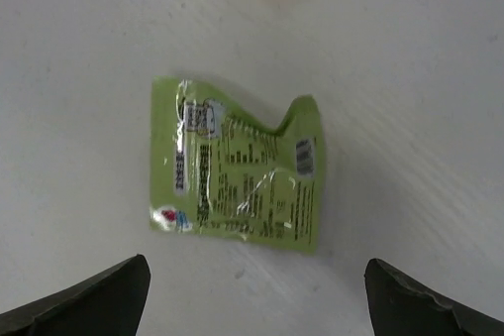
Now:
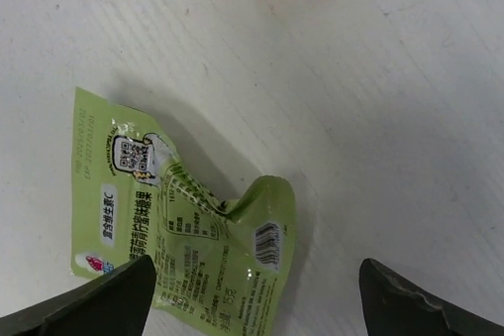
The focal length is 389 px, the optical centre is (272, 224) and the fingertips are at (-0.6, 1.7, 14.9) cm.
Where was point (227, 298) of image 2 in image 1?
[279, 209]
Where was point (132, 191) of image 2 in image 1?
[197, 146]
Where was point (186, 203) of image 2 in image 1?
[243, 136]
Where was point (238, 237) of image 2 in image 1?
[284, 152]
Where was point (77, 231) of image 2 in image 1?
[154, 191]
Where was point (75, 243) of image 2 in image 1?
[153, 201]
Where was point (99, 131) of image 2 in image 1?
[171, 105]
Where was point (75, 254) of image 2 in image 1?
[153, 211]
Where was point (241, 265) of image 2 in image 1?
[286, 179]
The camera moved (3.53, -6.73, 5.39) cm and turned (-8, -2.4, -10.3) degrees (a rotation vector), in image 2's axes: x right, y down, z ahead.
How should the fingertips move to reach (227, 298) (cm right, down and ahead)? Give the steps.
Same point in image 1: (279, 209)
Lens distortion: small
Corrected for the turn = (279, 209) rotated by (8, 2.4, 10.3) degrees = (303, 157)
Parallax in y = 157 - 298 = -141 px
Pixels from centre = 157 - 224 = -67 px
Depth = (focal length × move down - pixels from centre × move ahead) / parallax = (389 × (-6.73) - (-67) × 5.39) / (-141) = (-2617.97 - (-361.13)) / (-141) = -2256.84 / (-141) = 16.0 cm
Right of the camera = (x - centre x) × depth / focal length = (227 - 272) × 16.0 / 389 = -1.9 cm
Down from the camera = (y - centre y) × depth / focal length = (298 - 224) × 16.0 / 389 = 3.0 cm
Offset = (right, down, depth) - fingertips = (-1.9, 3.0, 16.0) - (-0.6, 1.7, 14.9) = (-1.3, 1.3, 1.1) cm
Would the fingertips close on that exact spot? maybe
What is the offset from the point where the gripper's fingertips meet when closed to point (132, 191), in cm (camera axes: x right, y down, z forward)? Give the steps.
Same point in image 1: (197, 146)
Lens distortion: small
Corrected for the turn = (197, 146) rotated by (8, 2.4, 10.3) degrees = (232, 77)
Parallax in y = 77 - 191 = -114 px
Pixels from centre = 77 - 224 = -147 px
Depth = (focal length × move down - pixels from centre × move ahead) / parallax = (389 × (-6.73) - (-147) × 5.39) / (-114) = (-2617.97 - (-792.33)) / (-114) = -1825.64 / (-114) = 16.0 cm
Right of the camera = (x - centre x) × depth / focal length = (132 - 272) × 16.0 / 389 = -5.8 cm
Down from the camera = (y - centre y) × depth / focal length = (191 - 224) × 16.0 / 389 = -1.4 cm
Offset = (right, down, depth) - fingertips = (-5.8, -1.4, 16.0) - (-0.6, 1.7, 14.9) = (-5.2, -3.1, 1.1) cm
Would the fingertips close on that exact spot? no
